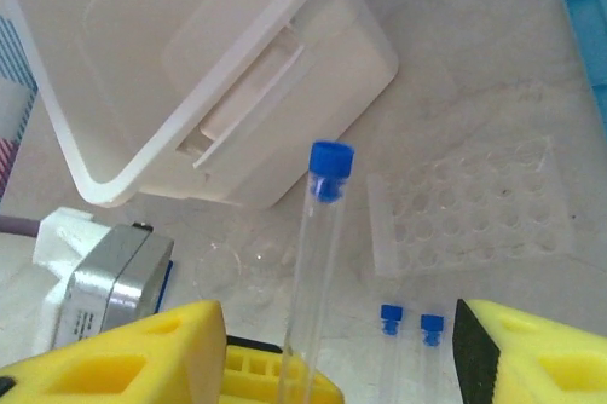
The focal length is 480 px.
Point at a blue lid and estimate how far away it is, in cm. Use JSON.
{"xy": [330, 159], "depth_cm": 16.5}
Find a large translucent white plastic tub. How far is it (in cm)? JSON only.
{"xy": [201, 35], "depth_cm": 55.6}
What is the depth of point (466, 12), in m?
0.401
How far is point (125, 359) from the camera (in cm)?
7.0
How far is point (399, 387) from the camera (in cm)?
33.6
